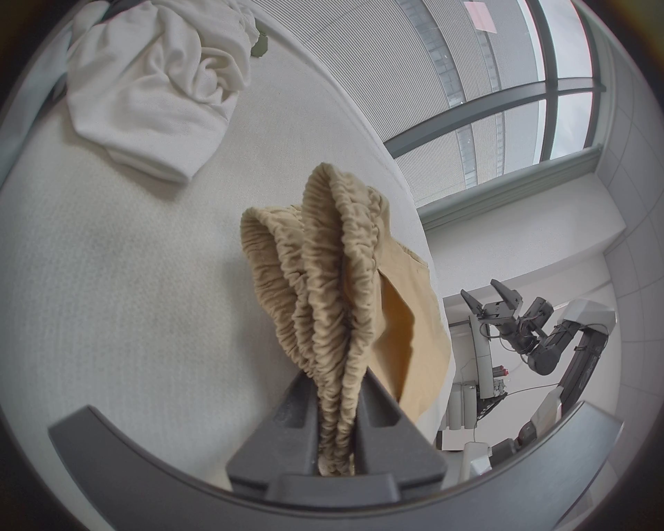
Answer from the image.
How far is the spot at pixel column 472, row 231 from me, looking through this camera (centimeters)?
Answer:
Estimated at 157.8 cm.
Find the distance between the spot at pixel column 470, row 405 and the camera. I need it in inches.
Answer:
I'd estimate 55.0 in.
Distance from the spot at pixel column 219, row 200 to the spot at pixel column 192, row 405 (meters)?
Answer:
My estimate is 0.091 m.
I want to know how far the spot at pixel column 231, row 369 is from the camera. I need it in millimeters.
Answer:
I'd say 62 mm.
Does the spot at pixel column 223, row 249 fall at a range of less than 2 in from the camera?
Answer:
no
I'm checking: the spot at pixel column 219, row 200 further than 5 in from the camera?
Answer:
no
